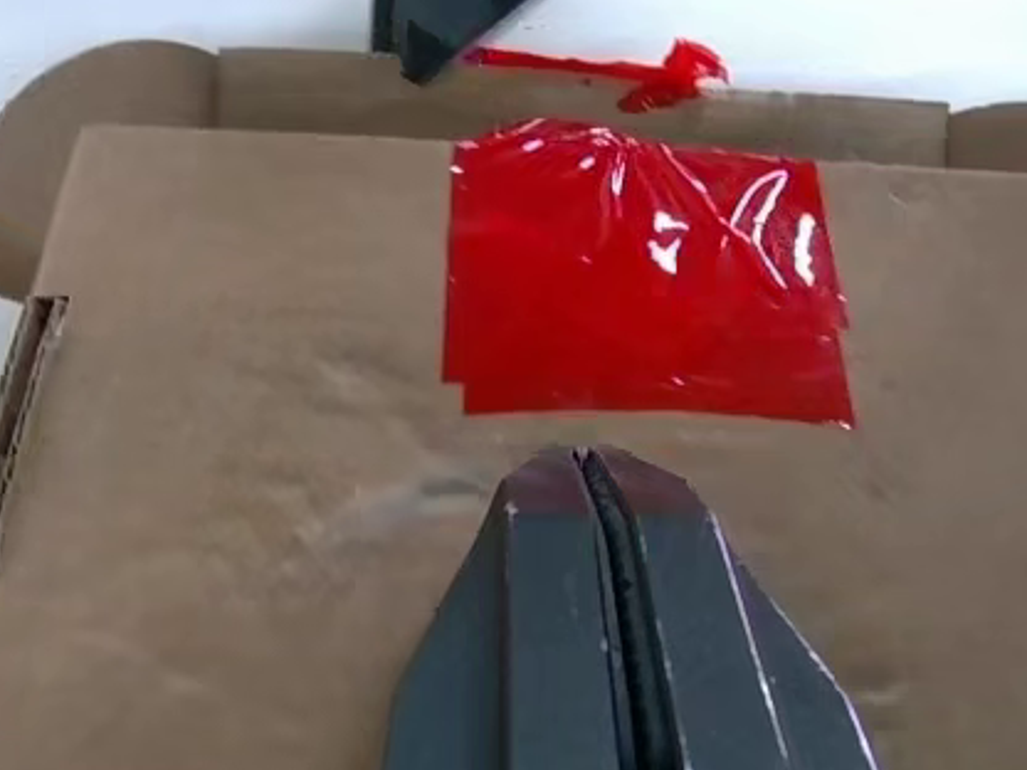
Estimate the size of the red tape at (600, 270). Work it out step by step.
Physical size ≈ 4.8 cm
Edge pixels: (448, 265), (838, 278)
Size in pixels = √((838 - 448)² + (278 - 265)²) = 390 px
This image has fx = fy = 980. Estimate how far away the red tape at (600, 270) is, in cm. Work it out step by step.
Distance from the camera = focal length × physical size / size in pixels = 980 × 4.8 / 390 = 12.1 cm
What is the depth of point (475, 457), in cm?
10.5
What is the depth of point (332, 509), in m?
0.099
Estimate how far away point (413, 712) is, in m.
0.065
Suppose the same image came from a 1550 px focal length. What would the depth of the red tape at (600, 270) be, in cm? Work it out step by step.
Distance from the camera = focal length × physical size / size in pixels = 1550 × 4.8 / 390 = 19.1 cm
